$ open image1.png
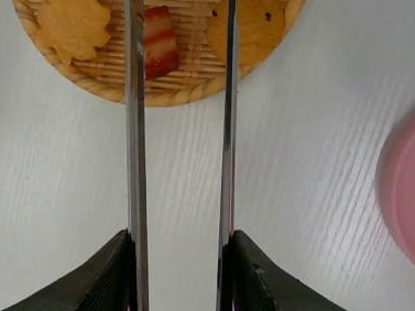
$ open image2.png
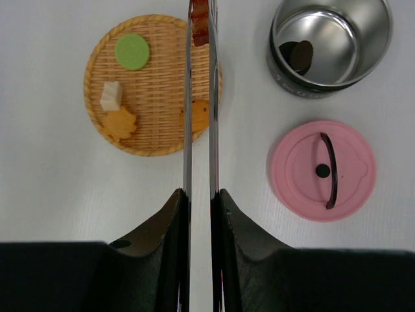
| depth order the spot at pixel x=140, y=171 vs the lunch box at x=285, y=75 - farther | the spot at pixel x=140, y=171 |
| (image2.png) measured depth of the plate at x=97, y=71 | 0.325 m |
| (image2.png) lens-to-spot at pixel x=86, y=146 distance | 0.346 m |
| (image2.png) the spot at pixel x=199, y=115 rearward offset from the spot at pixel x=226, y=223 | 0.211 m |
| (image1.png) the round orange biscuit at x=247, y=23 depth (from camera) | 0.229 m |
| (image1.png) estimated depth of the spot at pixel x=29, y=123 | 0.283 m |
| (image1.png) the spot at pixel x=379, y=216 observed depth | 0.259 m |
